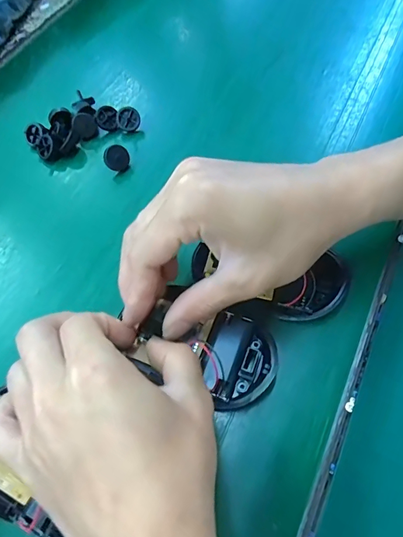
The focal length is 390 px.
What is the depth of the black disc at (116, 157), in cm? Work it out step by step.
Edges: (117, 144), (117, 173)
True span ≈ 2.3 cm
Span in the image = 173 − 144 = 29 px
Depth = focal length × true span / span in the image = 390 × 2.3 / 29 = 30.9 cm
